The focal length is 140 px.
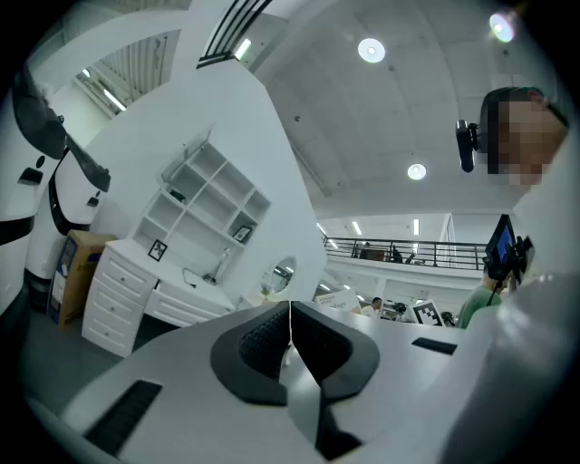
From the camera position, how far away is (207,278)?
48.56 inches

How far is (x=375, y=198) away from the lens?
4.983m

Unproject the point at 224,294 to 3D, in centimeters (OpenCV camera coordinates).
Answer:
(-60.2, 58.8, 117.3)

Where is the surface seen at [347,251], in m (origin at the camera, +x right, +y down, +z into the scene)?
(2.191, 0.669, 4.756)

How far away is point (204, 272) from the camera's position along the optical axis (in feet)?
4.395

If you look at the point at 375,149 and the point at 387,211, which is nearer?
the point at 375,149

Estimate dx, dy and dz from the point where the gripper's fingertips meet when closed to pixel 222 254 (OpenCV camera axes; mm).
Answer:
(-628, 147, 1117)

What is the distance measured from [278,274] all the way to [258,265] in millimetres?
413

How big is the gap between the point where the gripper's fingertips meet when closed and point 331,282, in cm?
596.2

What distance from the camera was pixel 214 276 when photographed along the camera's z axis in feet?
4.246

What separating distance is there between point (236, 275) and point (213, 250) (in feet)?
1.416

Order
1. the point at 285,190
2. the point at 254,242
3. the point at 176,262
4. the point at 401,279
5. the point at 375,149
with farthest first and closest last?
the point at 375,149 > the point at 401,279 > the point at 285,190 > the point at 254,242 > the point at 176,262

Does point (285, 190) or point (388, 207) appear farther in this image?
point (388, 207)

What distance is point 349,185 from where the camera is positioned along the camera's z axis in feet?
16.770

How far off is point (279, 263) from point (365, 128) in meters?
4.541

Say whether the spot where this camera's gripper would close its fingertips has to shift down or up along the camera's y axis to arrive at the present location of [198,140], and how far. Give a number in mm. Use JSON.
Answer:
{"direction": "up", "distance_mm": 814}

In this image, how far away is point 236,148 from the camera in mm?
1490

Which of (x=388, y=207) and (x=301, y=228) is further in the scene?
(x=388, y=207)

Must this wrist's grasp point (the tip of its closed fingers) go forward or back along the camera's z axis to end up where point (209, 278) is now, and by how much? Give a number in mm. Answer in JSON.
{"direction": "forward", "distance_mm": 1143}

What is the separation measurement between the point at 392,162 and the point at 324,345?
5.501m

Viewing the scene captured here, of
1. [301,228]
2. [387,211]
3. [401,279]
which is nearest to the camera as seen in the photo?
[301,228]

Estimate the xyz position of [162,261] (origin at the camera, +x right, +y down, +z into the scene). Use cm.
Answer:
(-110.0, 24.9, 94.8)

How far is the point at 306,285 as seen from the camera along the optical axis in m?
2.441

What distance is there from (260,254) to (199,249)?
2.493ft

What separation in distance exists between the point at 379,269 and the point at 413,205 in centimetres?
322.2

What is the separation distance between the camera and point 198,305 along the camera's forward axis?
2.668 ft

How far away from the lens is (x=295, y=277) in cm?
224.4
